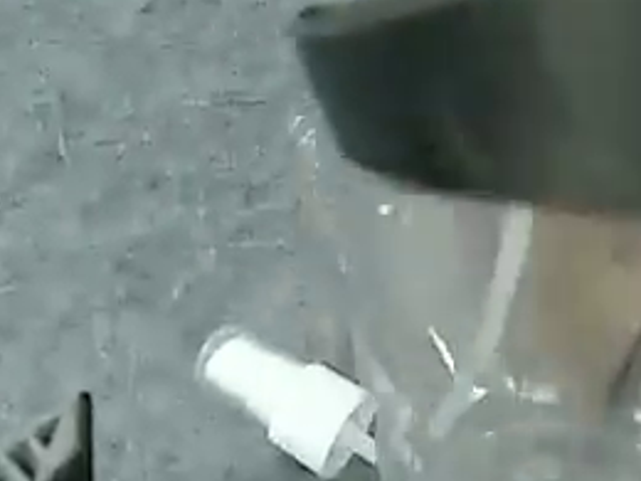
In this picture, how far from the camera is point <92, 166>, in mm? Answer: around 285 mm
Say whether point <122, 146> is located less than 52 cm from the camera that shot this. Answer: yes
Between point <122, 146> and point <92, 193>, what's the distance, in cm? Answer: around 1.7 cm
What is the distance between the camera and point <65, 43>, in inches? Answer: around 12.4 in
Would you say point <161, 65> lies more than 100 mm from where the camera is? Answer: yes
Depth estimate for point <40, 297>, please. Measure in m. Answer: around 0.261 m
